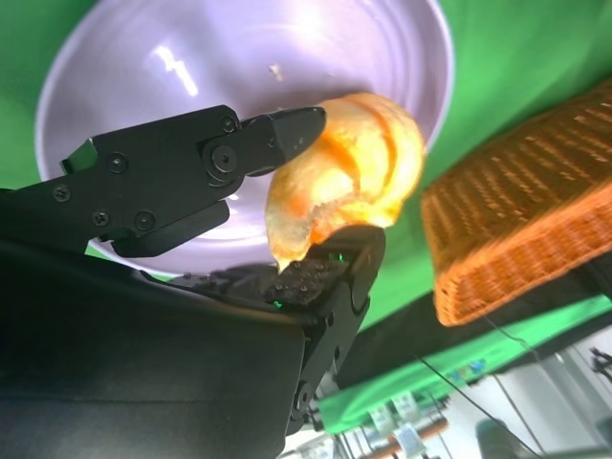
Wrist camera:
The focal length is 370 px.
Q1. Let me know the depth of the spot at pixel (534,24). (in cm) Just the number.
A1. 21.0

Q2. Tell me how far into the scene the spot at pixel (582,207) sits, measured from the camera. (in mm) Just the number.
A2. 229

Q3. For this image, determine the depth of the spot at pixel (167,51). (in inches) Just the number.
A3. 5.6

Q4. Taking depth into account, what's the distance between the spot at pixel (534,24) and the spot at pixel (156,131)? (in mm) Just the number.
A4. 223

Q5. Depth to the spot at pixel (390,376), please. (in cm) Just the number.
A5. 81.1

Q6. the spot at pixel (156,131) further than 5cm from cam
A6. Yes.

